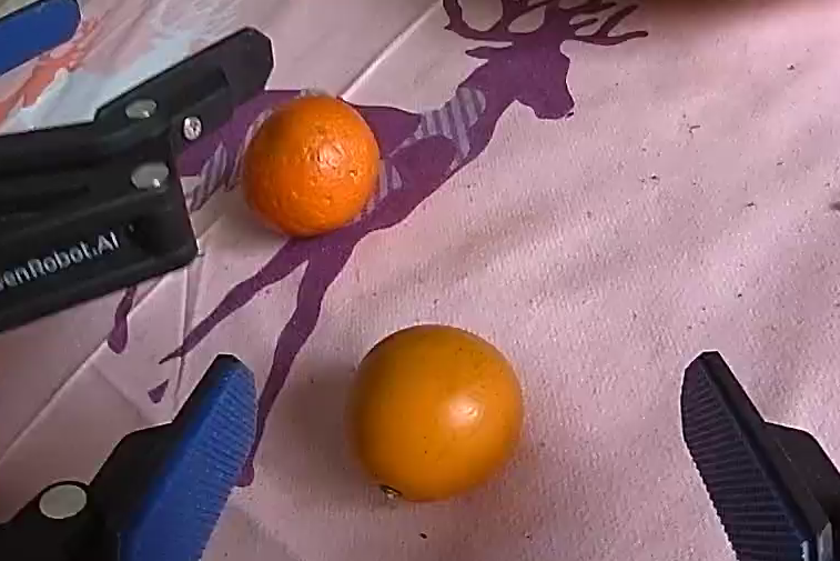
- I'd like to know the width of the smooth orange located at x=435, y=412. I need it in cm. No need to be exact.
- roughly 4 cm
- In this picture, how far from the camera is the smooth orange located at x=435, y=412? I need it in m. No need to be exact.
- 0.13 m from the camera.
